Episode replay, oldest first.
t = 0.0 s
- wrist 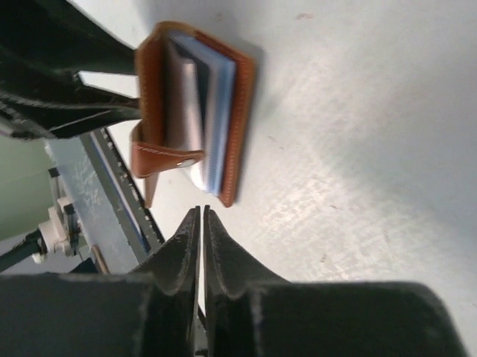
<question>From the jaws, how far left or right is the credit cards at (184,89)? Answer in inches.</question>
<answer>0.4 in to the left</answer>
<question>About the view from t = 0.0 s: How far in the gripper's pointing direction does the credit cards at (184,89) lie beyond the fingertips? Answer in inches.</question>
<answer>3.4 in</answer>
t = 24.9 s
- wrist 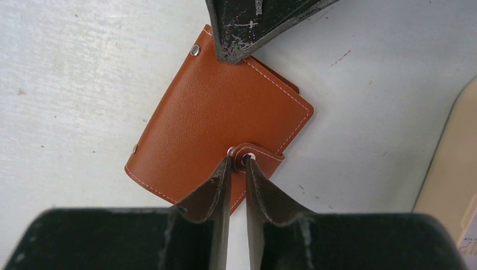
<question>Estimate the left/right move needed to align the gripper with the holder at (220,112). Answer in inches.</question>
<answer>0.4 in to the left</answer>
